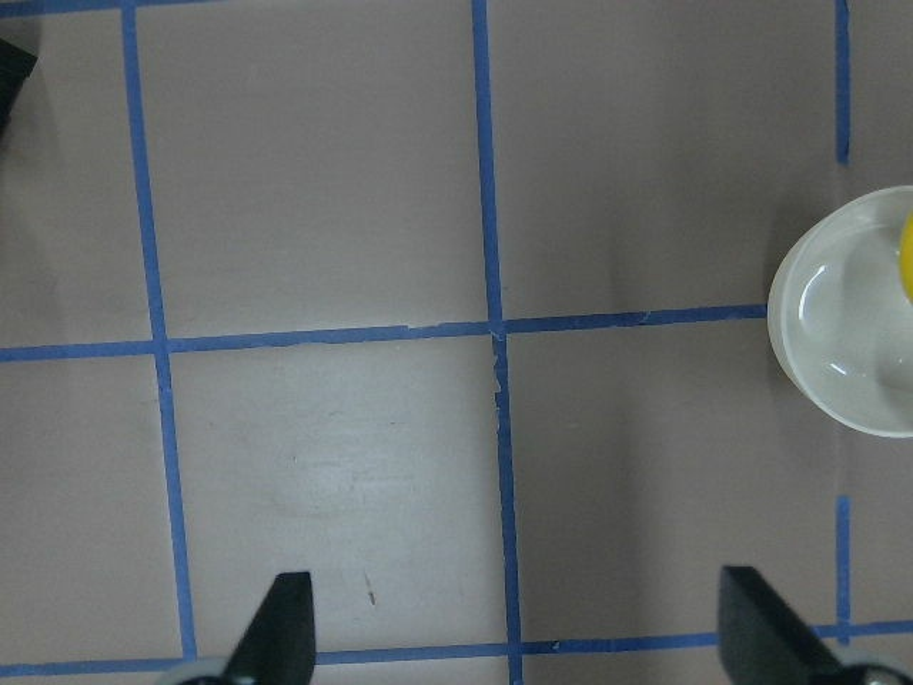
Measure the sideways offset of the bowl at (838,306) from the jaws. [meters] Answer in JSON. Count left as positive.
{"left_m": -0.247}
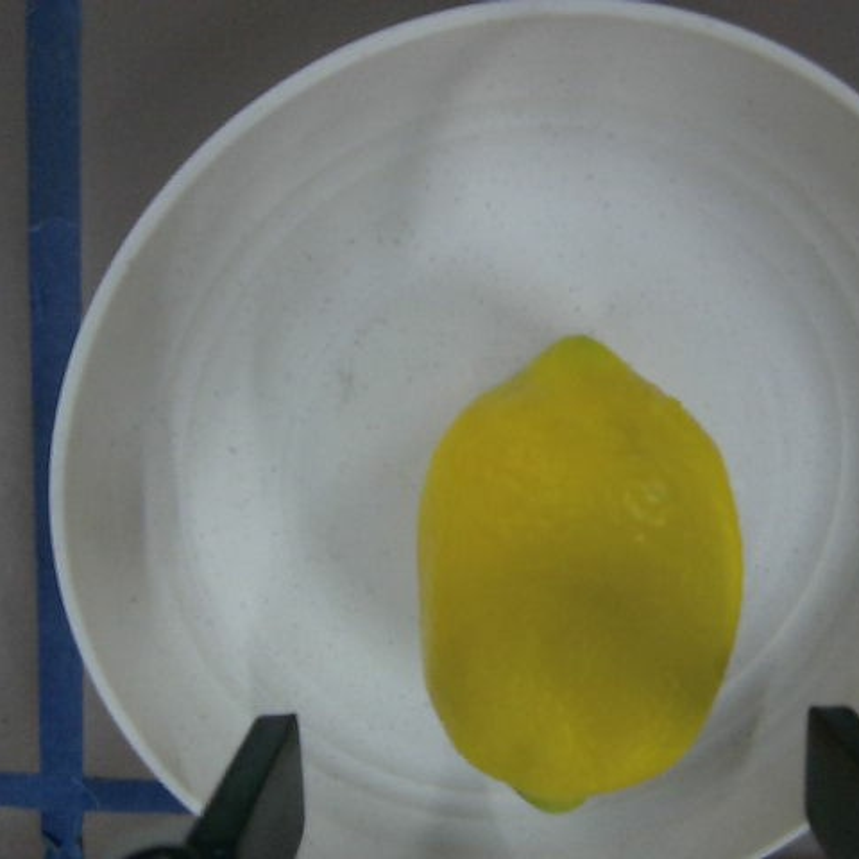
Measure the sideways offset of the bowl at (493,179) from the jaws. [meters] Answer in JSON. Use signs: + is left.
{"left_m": 0.011}
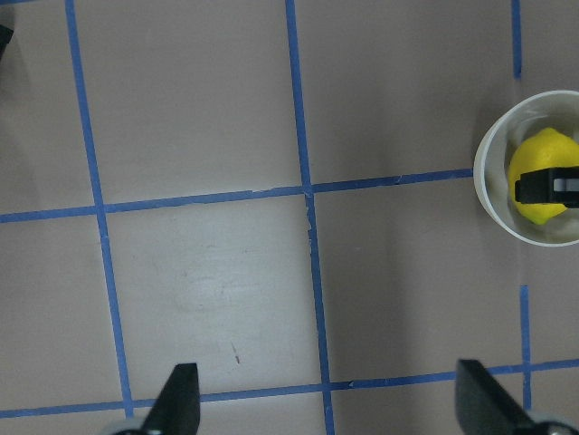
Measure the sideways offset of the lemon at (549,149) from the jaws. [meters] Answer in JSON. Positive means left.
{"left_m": -0.242}
